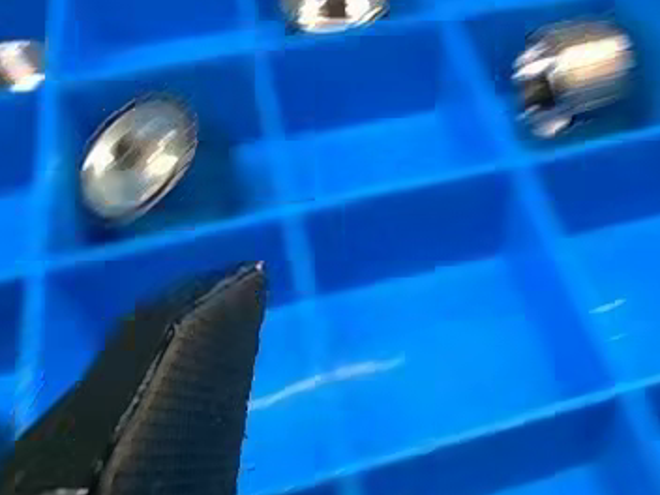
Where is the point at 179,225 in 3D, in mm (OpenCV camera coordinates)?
(-34, -5, 179)

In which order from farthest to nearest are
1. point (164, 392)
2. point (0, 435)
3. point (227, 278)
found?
point (0, 435)
point (227, 278)
point (164, 392)

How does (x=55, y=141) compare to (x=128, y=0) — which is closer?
(x=55, y=141)

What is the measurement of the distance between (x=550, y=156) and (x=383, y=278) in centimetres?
5.0

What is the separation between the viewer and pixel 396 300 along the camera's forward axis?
183mm

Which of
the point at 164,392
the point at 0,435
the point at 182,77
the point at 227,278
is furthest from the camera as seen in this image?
the point at 182,77

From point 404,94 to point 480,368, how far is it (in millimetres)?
84

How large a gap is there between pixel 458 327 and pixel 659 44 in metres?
0.090

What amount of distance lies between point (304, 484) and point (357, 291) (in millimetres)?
65

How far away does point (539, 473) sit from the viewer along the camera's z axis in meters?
0.151

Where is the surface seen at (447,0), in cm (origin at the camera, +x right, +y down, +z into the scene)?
(4.0, -8.4, 24.5)

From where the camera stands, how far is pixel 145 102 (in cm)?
19.2

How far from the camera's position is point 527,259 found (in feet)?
0.550

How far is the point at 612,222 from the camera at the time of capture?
187 millimetres

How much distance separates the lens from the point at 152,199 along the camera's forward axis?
0.178m

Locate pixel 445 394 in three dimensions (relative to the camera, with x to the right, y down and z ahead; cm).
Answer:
(2.6, 3.3, 16.9)

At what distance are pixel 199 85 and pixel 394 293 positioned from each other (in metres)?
0.075

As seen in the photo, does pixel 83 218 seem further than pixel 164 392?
Yes

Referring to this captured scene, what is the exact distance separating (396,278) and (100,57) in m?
0.119

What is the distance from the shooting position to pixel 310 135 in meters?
0.217

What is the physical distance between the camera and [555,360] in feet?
0.539

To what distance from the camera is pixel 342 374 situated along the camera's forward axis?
0.571 feet
